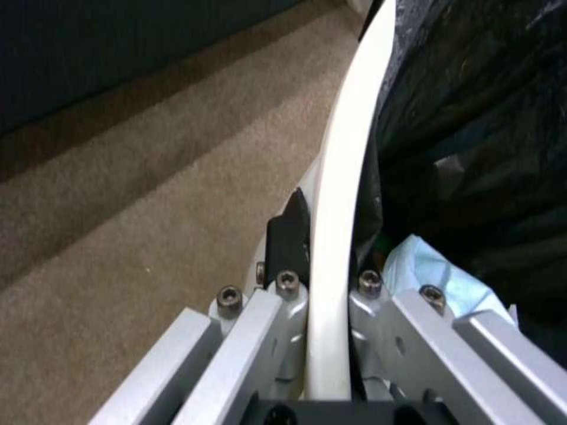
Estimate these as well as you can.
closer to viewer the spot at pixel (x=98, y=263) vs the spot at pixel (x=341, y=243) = spot at pixel (x=341, y=243)
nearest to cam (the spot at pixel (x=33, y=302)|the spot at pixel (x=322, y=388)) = spot at pixel (x=322, y=388)
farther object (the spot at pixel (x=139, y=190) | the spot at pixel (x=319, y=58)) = spot at pixel (x=319, y=58)
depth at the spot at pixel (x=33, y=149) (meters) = 0.434
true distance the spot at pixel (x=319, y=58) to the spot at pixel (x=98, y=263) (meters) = 0.560
